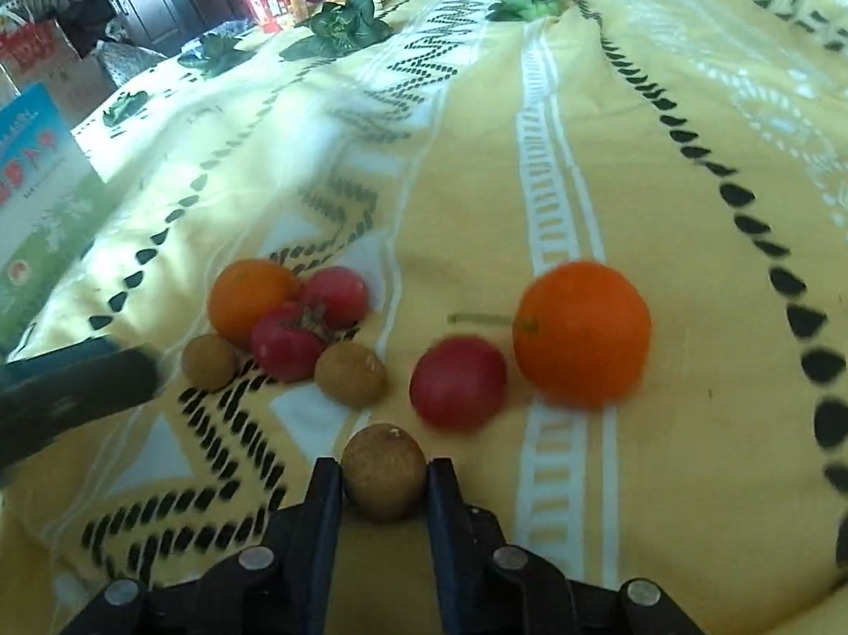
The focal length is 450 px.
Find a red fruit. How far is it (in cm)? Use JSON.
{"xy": [457, 383], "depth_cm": 12.1}
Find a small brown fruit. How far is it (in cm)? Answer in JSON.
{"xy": [384, 471], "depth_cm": 10.9}
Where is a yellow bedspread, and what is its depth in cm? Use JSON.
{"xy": [708, 149], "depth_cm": 15.8}
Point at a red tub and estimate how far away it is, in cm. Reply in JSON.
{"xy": [276, 1], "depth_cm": 61.6}
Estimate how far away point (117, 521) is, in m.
0.126
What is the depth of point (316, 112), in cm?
26.1
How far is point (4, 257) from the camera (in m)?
0.236
